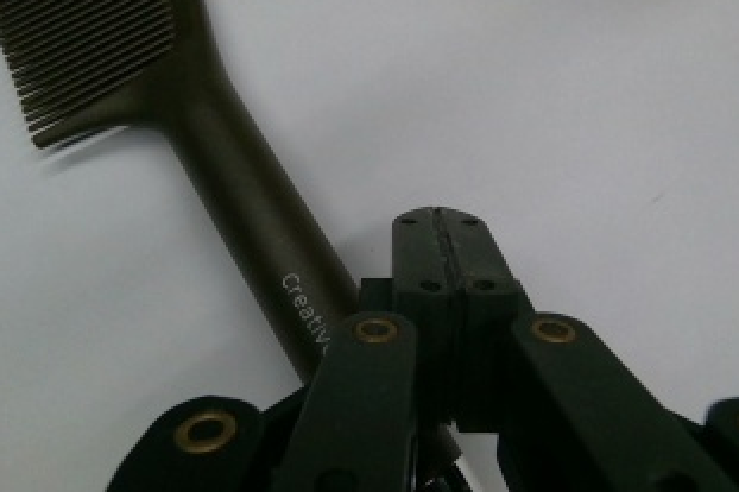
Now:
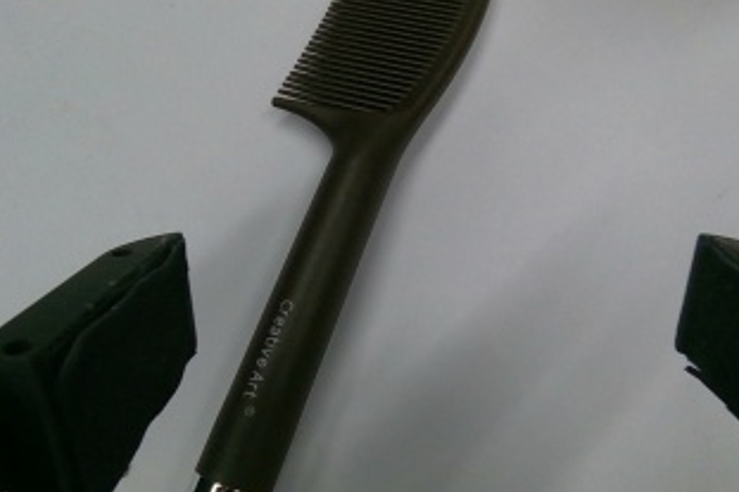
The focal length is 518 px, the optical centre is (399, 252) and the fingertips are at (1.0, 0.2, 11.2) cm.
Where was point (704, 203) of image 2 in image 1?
[638, 205]
